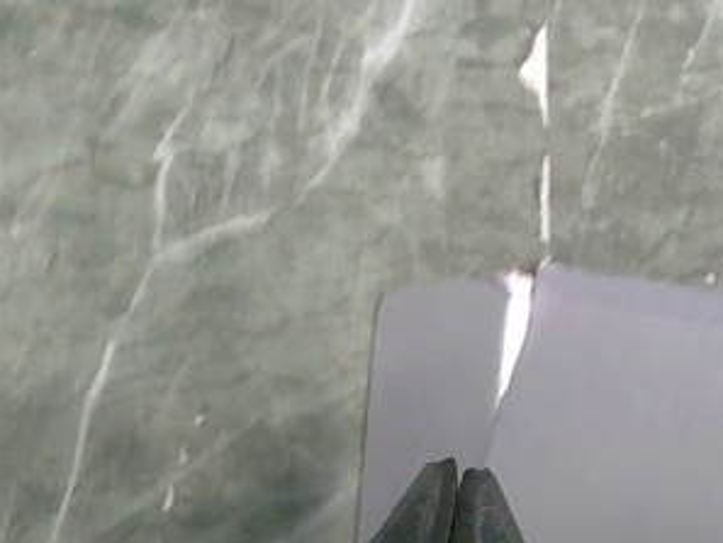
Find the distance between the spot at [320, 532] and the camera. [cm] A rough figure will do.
23 cm
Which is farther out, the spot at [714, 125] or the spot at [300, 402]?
The spot at [714, 125]
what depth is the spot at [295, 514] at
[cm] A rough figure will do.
23 cm
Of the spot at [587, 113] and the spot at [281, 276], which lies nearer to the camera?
The spot at [281, 276]
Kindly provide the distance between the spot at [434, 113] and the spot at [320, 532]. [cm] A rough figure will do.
11 cm
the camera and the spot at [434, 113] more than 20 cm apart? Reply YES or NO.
YES
